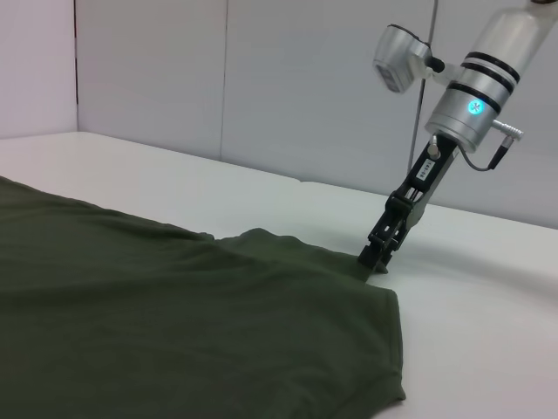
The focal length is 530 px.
> how far away is the point at 332,139 from the camera in this shot
Use mm.
929
> For this image, determine the depth of the shirt @ 174,323. Use mm.
442
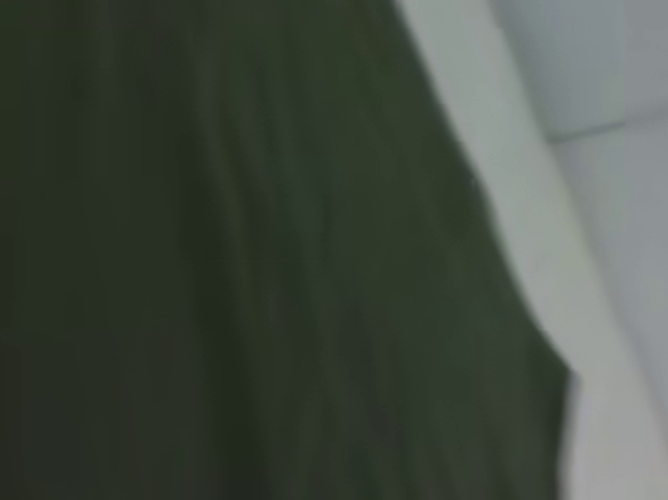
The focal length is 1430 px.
> how far away is the shirt @ 43,286 from the camera in this shot
Use mm.
313
> For this image, determine the depth of the point at 197,27. Use mm.
419
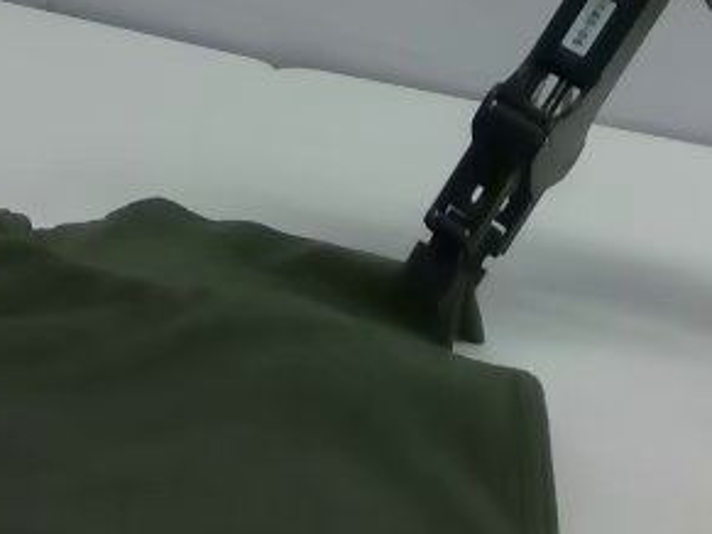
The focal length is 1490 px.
> how far away is the point at 116,456 from the camera in this shot
Use mm.
456
> For this image, determine the depth of the point at 37,133. Use mm.
759
